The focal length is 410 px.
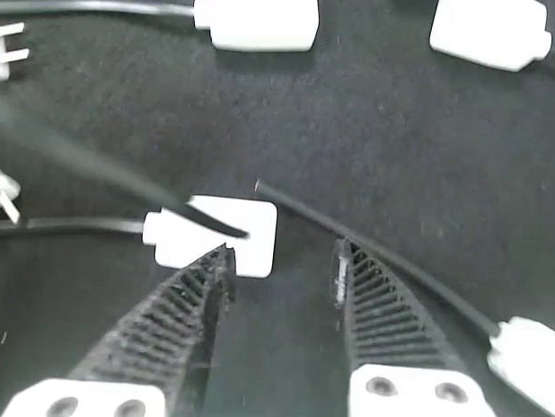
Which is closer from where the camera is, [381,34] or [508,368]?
[508,368]

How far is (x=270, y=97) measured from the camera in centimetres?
19.5

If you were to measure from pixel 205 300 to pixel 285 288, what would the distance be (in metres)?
0.086

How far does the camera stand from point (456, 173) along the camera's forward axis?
0.658ft

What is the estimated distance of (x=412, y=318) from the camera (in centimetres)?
9.8

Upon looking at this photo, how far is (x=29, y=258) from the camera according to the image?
0.177 m

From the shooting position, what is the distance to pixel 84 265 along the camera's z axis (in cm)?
17.9

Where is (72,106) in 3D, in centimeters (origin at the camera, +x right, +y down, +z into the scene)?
(-9.4, -4.6, 18.5)

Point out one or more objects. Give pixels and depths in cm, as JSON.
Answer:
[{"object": "white outlet socket", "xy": [219, 234], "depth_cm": 17.8}]

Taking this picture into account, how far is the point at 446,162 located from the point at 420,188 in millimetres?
19

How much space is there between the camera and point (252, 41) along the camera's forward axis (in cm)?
19.0

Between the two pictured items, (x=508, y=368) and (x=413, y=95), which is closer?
(x=508, y=368)

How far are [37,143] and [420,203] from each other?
179 mm

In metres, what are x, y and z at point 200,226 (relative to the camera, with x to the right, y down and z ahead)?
(-0.034, 0.008, 0.180)

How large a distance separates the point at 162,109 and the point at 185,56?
0.028 meters

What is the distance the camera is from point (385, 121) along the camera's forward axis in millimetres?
200

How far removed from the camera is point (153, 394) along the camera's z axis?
0.075 meters
